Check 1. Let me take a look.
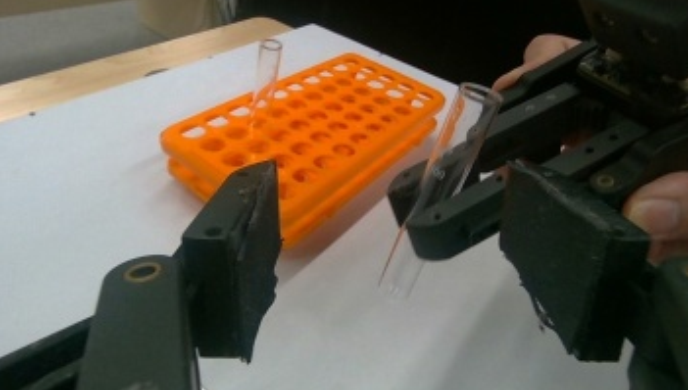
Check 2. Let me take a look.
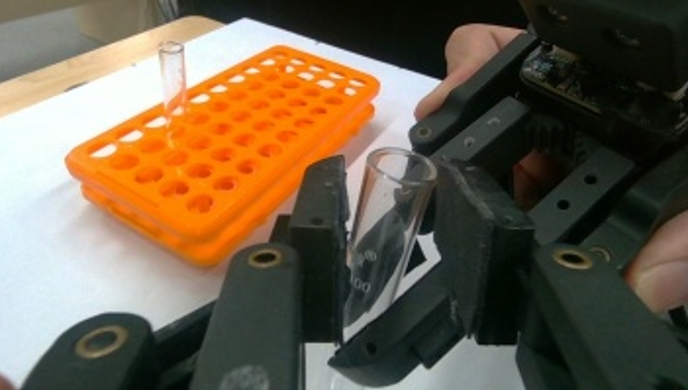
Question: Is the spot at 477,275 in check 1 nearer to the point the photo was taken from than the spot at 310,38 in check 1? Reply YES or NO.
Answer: YES

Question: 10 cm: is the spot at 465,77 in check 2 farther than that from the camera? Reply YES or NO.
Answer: YES

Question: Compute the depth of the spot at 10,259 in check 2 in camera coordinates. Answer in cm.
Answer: Close to 27.4 cm.

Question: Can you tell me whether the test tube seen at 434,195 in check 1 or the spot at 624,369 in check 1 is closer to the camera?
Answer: The test tube seen at 434,195 in check 1 is nearer.

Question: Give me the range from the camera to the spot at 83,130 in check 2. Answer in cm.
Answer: Maybe 38.0 cm.

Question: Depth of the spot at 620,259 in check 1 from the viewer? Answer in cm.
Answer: 6.9 cm or so.

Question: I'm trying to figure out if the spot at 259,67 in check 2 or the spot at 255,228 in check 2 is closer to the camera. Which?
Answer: The spot at 255,228 in check 2 is in front.

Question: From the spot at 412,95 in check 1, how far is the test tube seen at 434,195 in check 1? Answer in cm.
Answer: roughly 27.3 cm

